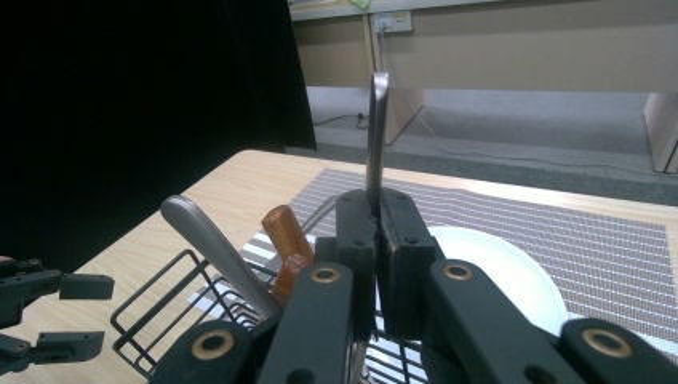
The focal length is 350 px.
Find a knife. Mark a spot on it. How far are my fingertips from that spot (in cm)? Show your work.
Where the fingertips would meet: at (366, 213), depth ≈ 11.2 cm
Knife: at (184, 216), depth ≈ 14.4 cm
Ahead = object depth − fingertip depth = 14.4 − 11.2 = 3.2 cm
Right of the fingertips ≈ -7.3 cm
Down from the fingertips ≈ 0.3 cm
Distance = √(ahead² + right² + down²) = √(3.2² + (-7.3)² + 0.3²) = 8.0 cm
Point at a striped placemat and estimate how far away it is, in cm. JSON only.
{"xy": [602, 253], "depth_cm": 35.5}
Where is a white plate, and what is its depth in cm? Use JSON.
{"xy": [514, 271], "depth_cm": 34.6}
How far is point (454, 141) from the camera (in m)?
1.86
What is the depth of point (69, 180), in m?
1.14
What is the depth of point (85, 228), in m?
1.20
